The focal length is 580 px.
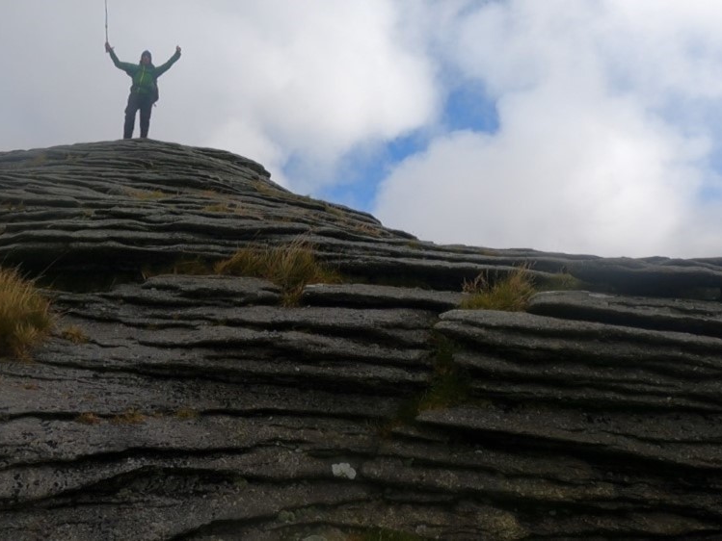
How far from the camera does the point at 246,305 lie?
981 centimetres

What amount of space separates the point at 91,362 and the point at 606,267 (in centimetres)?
913

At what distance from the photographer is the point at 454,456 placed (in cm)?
733

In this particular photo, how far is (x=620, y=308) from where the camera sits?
9398 millimetres

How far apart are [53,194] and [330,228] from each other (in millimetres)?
7006

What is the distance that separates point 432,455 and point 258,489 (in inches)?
85.7

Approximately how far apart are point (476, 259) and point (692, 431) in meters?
5.30

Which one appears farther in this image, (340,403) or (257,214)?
(257,214)

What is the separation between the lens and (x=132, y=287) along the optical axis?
10.4 m

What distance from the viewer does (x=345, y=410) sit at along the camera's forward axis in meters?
7.81

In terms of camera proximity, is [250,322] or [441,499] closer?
[441,499]

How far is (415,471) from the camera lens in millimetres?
7165

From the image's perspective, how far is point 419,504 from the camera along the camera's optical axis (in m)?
6.92

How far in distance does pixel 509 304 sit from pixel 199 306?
5223 millimetres

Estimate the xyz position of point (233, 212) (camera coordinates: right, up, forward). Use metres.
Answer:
(-3.14, 1.44, 14.16)

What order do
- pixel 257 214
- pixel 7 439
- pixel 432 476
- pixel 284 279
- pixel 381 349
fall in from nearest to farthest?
pixel 7 439, pixel 432 476, pixel 381 349, pixel 284 279, pixel 257 214

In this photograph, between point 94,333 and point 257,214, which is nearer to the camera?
point 94,333

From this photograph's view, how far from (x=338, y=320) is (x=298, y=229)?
4434mm

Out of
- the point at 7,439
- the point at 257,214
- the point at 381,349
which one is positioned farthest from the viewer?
the point at 257,214

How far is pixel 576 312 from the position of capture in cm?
935

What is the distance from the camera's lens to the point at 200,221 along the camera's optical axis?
12.4 metres

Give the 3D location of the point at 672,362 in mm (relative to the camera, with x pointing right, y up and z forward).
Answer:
(4304, -1278, 8382)

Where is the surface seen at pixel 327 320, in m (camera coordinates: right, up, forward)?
(-0.54, -0.77, 9.07)
